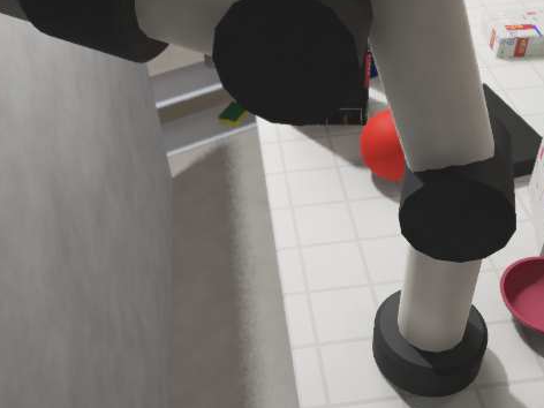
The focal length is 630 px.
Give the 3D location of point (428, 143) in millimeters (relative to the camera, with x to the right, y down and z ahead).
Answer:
(80, -31, 321)

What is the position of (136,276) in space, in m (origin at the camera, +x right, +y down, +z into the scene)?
(-0.250, 0.133, 1.161)

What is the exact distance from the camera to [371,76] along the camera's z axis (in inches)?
30.34

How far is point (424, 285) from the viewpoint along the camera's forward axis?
393 mm

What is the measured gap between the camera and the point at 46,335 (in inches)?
25.44

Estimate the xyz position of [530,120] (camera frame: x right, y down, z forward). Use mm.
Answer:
(285, -92, 688)

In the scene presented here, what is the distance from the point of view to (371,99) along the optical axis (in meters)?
0.737

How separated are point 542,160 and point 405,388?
25.2 cm

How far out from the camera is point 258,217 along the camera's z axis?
5.783 ft

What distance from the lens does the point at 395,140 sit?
581 mm

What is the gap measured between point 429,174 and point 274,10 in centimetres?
13.1

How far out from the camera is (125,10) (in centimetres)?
27.6

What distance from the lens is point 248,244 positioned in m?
1.684

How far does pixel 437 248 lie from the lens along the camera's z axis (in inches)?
13.88
